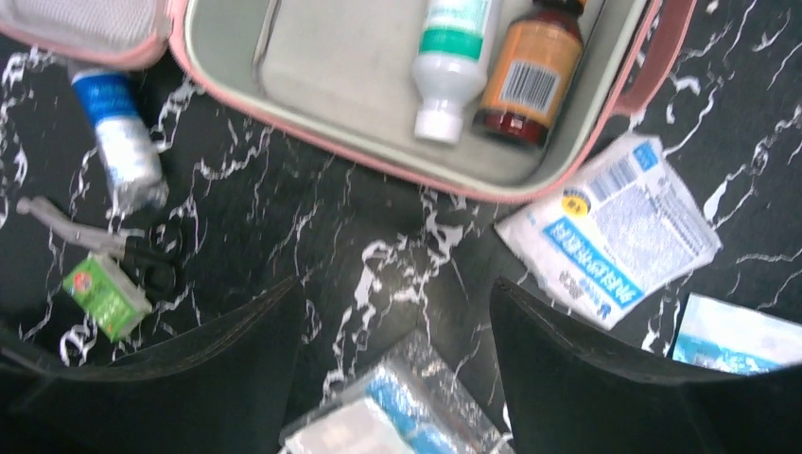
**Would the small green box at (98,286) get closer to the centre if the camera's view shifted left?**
yes

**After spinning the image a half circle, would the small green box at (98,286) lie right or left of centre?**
right

